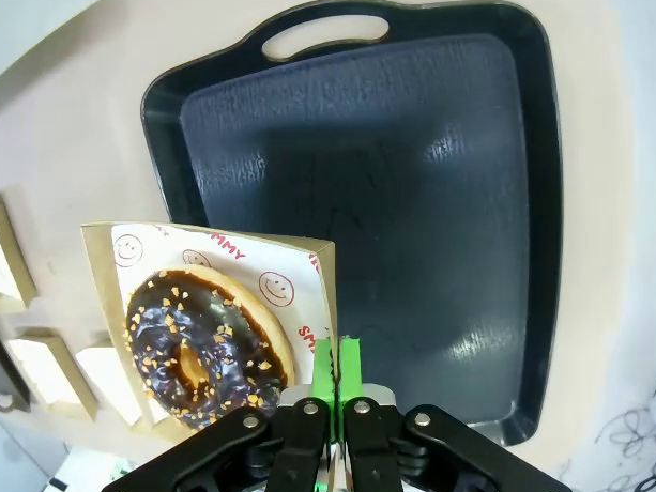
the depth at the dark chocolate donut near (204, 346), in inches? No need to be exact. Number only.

5

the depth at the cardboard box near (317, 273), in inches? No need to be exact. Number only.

5

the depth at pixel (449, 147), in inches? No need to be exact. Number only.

10

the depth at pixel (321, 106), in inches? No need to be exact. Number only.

10

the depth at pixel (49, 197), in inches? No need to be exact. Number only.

13

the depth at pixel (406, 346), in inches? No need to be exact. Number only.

13

